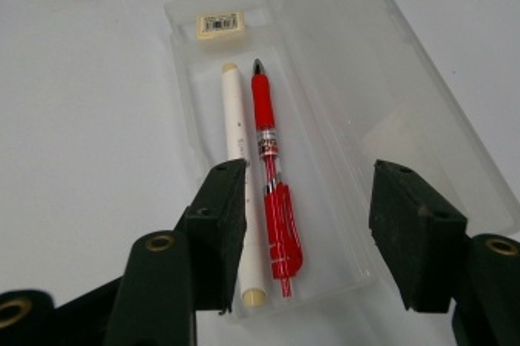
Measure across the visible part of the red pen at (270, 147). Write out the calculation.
Real size ≈ 14.4 cm
Edges: (258, 60), (291, 293)
Size in the image = sqrt((291 - 258)^2 + (293 - 60)^2) = 235 px
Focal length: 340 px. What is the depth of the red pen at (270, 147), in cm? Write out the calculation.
Distance from the camera = focal length * real size / size in the image = 340 * 14.4 / 235 = 20.8 cm
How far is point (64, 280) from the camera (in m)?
0.177
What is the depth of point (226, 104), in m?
0.207
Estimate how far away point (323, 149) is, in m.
0.203
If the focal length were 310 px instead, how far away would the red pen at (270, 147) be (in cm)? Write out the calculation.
Distance from the camera = focal length * real size / size in the image = 310 * 14.4 / 235 = 19.0 cm
